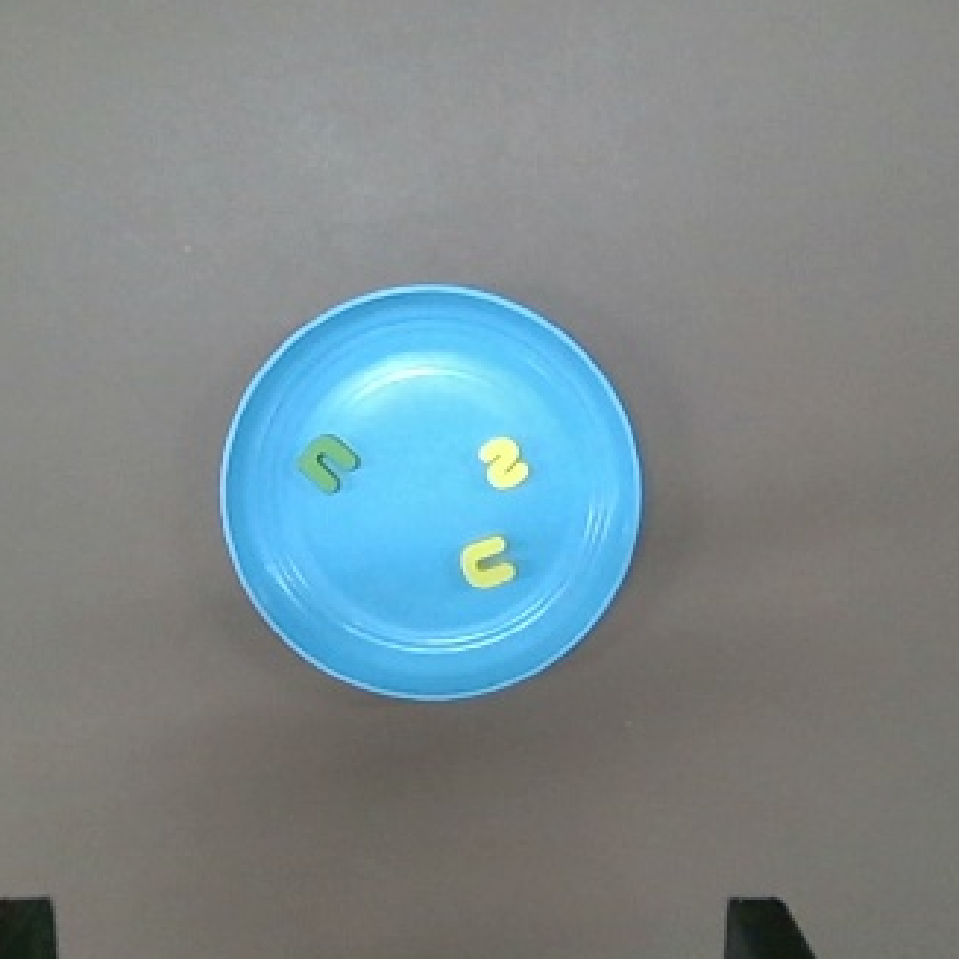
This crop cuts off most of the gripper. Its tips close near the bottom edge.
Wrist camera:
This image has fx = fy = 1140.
Estimate how much forward motion is left before the fingertips draw even with the blue plate at (x=400, y=626). Reply in plain English. 39.4 centimetres along the approach axis.
Is my end effector aligned on the blue plate at (x=400, y=626) inside 2 centimetres? Reply YES or NO. NO
